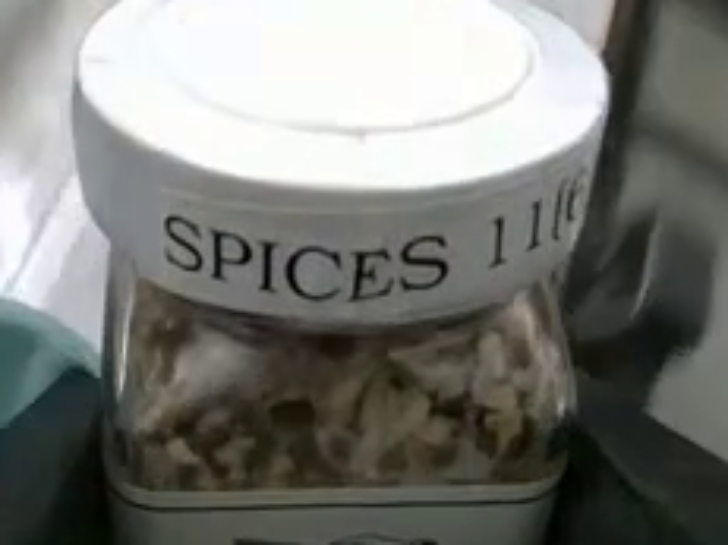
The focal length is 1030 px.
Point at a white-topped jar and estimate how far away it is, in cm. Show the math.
Pixel: (341, 111)
Edge pixels: (111, 384), (572, 384)
Apparent size = 572 - 111 = 461 px
Real size ≈ 3.9 cm
Depth = focal length × real size / apparent size = 1030 × 3.9 / 461 = 8.7 cm
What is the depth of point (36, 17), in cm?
33.0
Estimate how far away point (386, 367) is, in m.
0.082
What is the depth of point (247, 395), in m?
0.082
